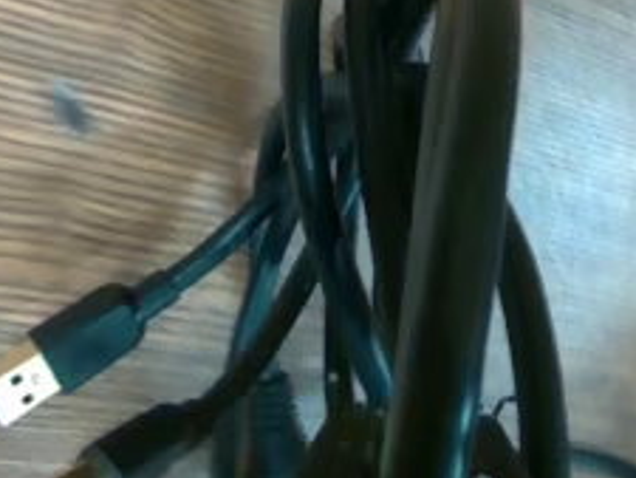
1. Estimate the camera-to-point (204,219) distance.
209 millimetres.
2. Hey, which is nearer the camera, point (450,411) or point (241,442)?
Point (450,411).
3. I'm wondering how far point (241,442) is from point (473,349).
168 millimetres.
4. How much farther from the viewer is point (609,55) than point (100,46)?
52 millimetres.
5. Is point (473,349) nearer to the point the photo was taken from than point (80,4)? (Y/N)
Y.
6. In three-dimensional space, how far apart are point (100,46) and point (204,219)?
45 millimetres.
